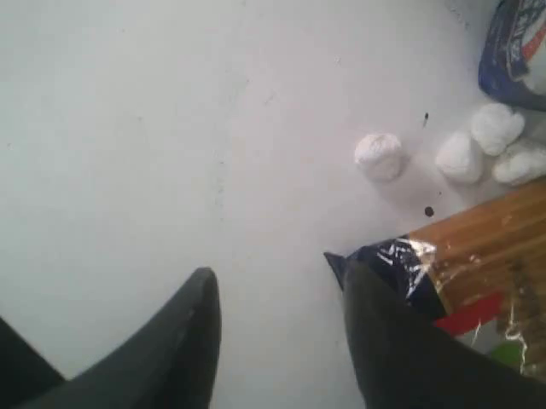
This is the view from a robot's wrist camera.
Now determine: the long blue-ended spaghetti pack at column 479, row 247 or the spot at pixel column 412, row 360, which is farther from the camera?
Answer:
the long blue-ended spaghetti pack at column 479, row 247
how far between the spot at pixel column 412, row 360 and the long blue-ended spaghetti pack at column 479, row 247
Use mm. A rough figure will do. Say it as you would aloud.
Answer:
one hundred twenty-one millimetres
In three-dimensional space, how far apart are the spot at pixel column 476, row 390 and the spot at pixel column 138, row 217, in mm? A rough figure will do. Say it as you would aloud.
Answer:
one hundred eighty millimetres
How much larger is the depth of the spot at pixel column 134, row 181 than that of the spot at pixel column 511, row 134, in mm? A rough figure will do. Say it as you would aloud.
Answer:
twenty-eight millimetres
Please compare the spot at pixel column 476, row 390 and the spot at pixel column 202, row 66 and say which is nearer to the camera.
Answer:
the spot at pixel column 476, row 390
I'd like the distance from the camera to the spot at pixel column 280, row 226. Use mm. A rough figure will do. Say it as you would aloud.
Answer:
two hundred four millimetres
How far is the spot at pixel column 280, row 226 located from the spot at pixel column 202, row 66, in mm? A rough figure will do. Say it as you would aloud.
Answer:
eighty-six millimetres
